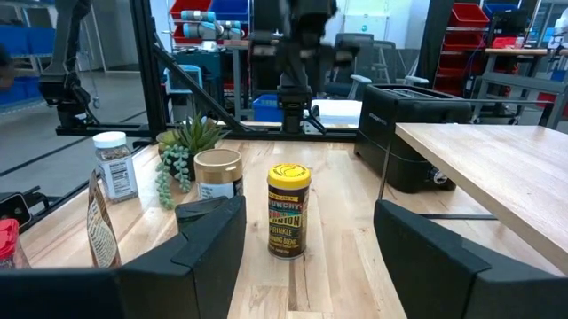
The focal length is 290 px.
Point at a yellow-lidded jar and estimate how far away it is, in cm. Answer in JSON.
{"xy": [288, 175], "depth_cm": 31.4}
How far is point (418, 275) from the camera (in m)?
0.08
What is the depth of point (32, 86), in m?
3.42
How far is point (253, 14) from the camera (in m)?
3.68
